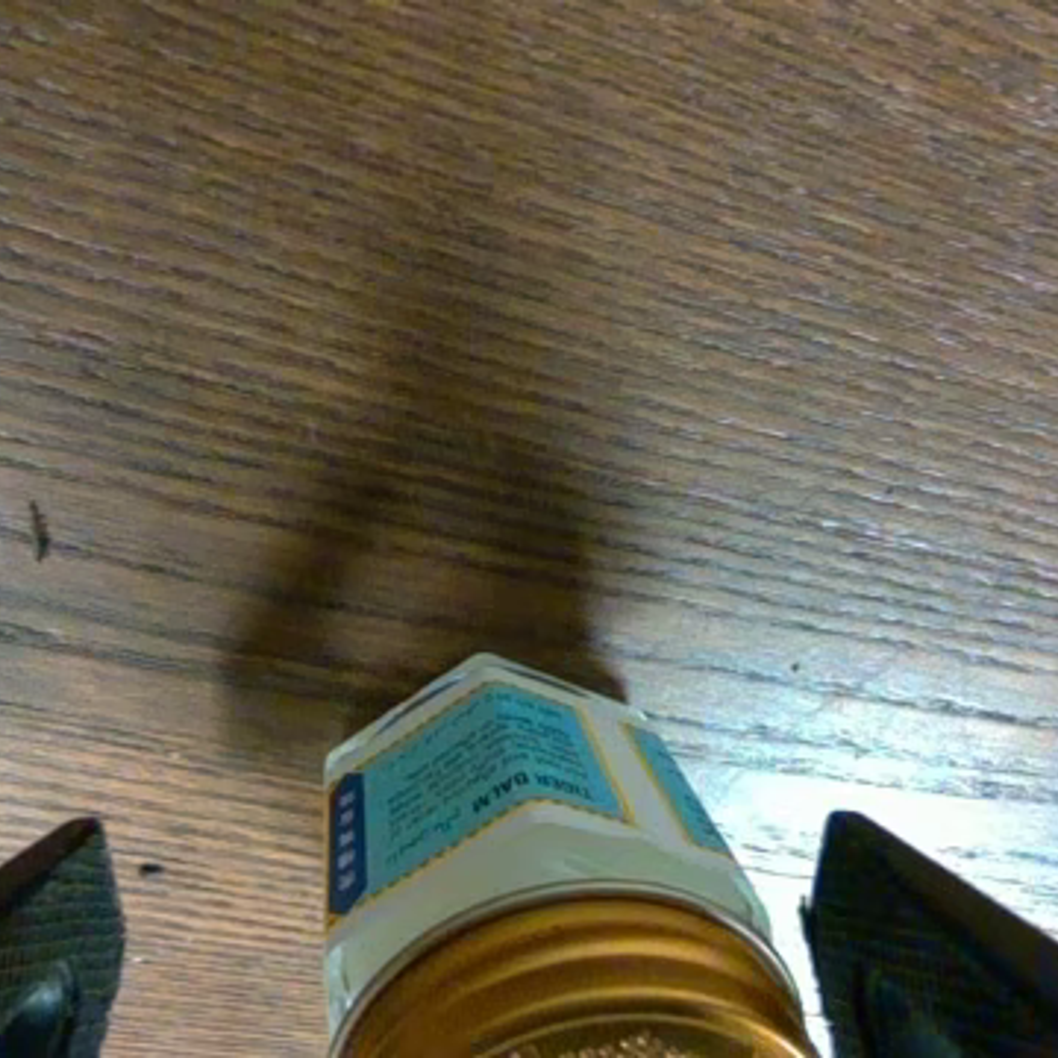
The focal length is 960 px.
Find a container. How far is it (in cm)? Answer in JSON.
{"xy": [545, 912], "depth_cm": 7.7}
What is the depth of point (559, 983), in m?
0.073
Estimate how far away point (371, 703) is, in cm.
11.6
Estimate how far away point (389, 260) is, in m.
0.101
